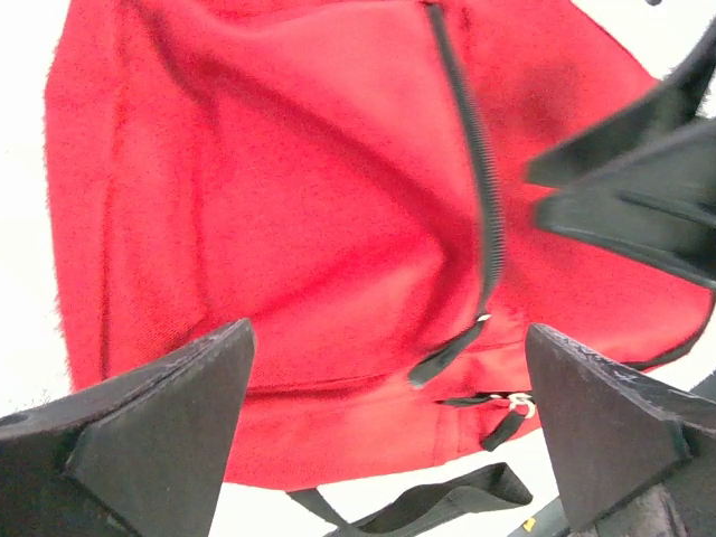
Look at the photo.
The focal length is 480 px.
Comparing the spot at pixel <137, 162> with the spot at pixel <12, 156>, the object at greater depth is the spot at pixel <12, 156>.
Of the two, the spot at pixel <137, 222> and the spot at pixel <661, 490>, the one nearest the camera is the spot at pixel <661, 490>.
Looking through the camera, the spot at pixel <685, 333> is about 28.9 centimeters away.
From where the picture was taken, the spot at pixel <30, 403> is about 29.2 centimeters away.
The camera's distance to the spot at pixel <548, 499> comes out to 34.6 centimeters.
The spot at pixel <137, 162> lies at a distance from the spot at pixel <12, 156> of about 11.6 centimeters.
